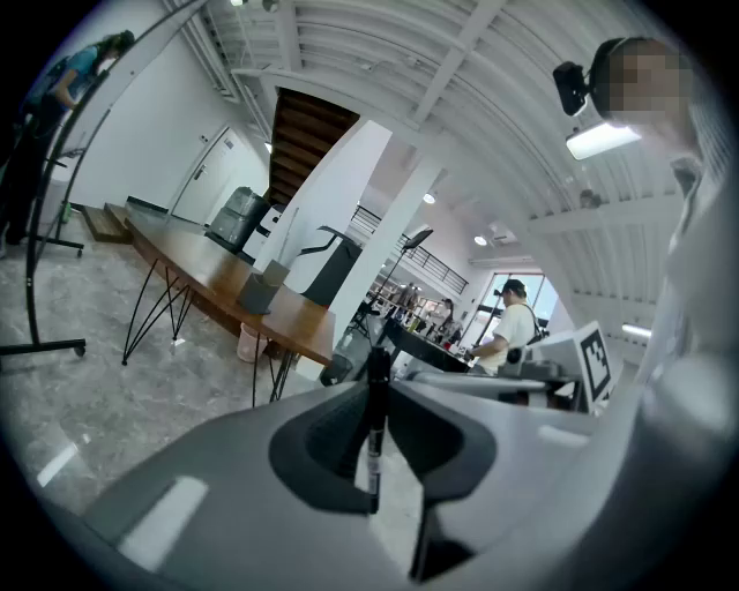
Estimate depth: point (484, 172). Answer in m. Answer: 1.508 meters
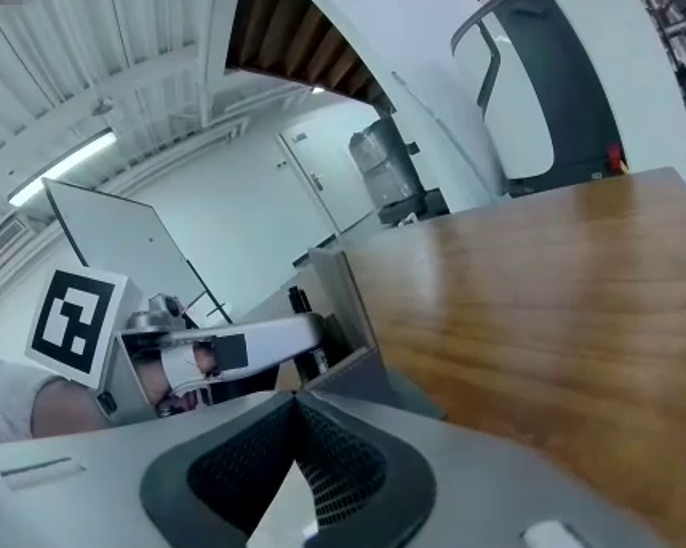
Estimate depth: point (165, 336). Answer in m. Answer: 0.113 meters
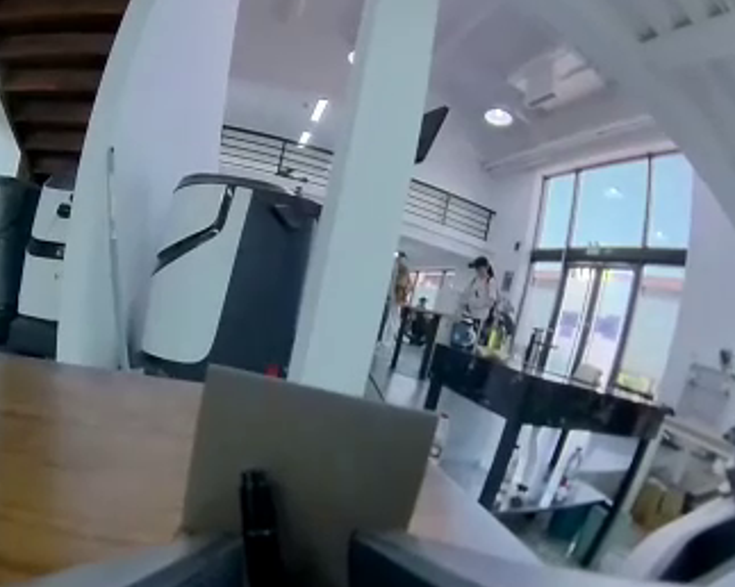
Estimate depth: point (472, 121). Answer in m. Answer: 6.952 meters
